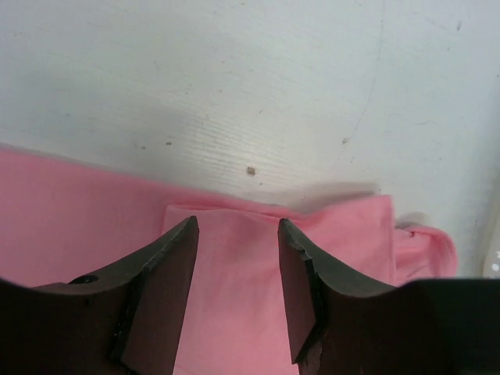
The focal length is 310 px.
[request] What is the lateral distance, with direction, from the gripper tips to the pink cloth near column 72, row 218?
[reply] left by 0.097 metres
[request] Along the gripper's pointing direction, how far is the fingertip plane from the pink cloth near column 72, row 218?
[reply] approx. 0.017 metres
